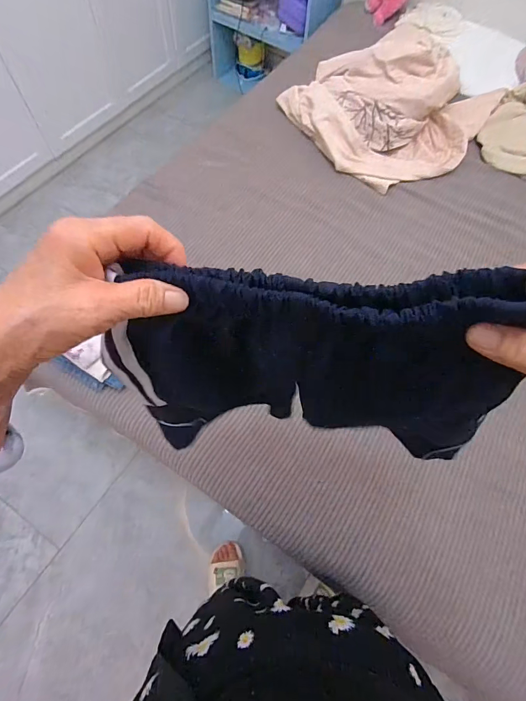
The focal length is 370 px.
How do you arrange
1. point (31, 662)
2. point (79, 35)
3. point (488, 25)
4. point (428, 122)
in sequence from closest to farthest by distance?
point (31, 662), point (428, 122), point (488, 25), point (79, 35)

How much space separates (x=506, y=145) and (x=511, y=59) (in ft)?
1.659

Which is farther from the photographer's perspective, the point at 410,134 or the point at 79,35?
the point at 79,35

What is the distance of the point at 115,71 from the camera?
175.8cm

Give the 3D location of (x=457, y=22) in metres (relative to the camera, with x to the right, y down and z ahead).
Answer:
(0.761, -1.284, 1.434)

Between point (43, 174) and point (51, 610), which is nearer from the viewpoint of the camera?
point (51, 610)

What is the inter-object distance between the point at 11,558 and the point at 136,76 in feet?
7.025

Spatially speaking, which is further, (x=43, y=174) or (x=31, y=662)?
(x=43, y=174)

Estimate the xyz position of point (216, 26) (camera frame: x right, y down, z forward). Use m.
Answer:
(-0.242, -1.704, 1.921)

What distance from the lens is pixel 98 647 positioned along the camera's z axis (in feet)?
3.348

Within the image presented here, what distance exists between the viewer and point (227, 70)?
2057 mm

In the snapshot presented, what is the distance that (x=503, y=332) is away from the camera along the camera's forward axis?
18.7 cm

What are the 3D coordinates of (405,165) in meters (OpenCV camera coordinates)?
(0.458, -0.596, 1.180)

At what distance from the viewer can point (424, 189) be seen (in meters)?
1.181

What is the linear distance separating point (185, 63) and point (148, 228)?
94.21 inches

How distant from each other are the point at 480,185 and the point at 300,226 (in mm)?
643

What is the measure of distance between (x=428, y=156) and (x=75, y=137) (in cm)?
154.3

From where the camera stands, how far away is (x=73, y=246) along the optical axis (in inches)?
7.62

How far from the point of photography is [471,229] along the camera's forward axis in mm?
1143

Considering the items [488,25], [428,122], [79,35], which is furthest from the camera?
[79,35]

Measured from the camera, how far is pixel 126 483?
1.184 meters

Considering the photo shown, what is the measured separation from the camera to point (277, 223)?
110.2cm

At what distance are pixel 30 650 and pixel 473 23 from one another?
2.562 m
